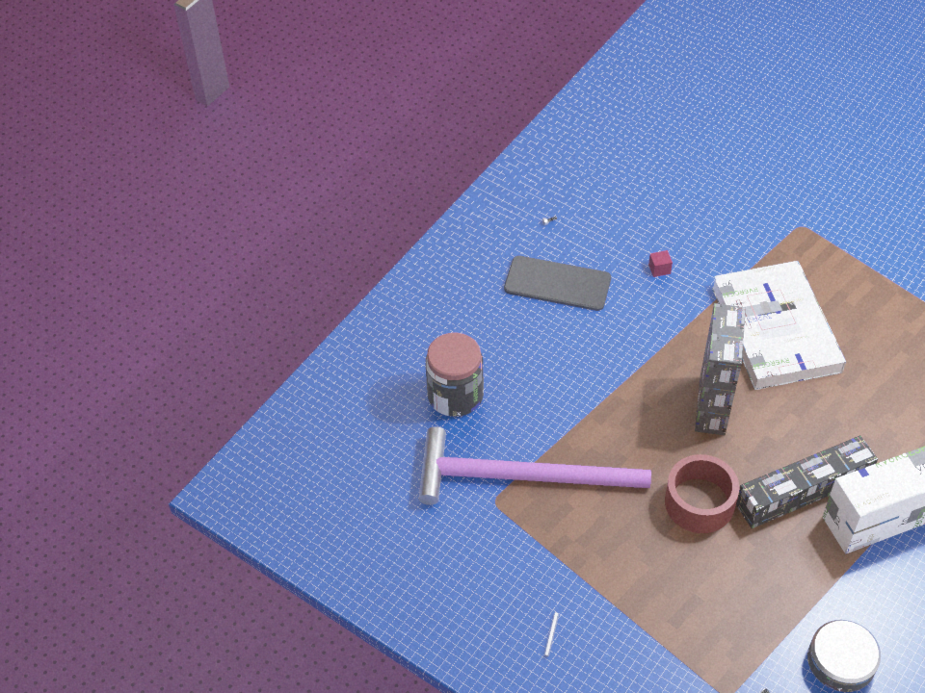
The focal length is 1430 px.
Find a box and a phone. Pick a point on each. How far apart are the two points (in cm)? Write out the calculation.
Box: pixel (801, 481), depth ≈ 189.3 cm
Phone: pixel (558, 283), depth ≈ 216.1 cm
Difference in the image plane ≈ 40.9 cm
Depth difference = 216.1 − 189.3 = 26.8 cm
Straight-line distance = √(difference in the image plane² + depth difference²) = √(40.9² + 26.8²) = 48.9 cm
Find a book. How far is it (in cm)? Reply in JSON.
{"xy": [780, 325], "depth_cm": 207.9}
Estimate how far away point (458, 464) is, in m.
1.950
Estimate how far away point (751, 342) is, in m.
2.062
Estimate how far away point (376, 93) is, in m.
3.761
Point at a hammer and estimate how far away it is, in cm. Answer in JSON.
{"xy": [515, 471], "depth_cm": 194.4}
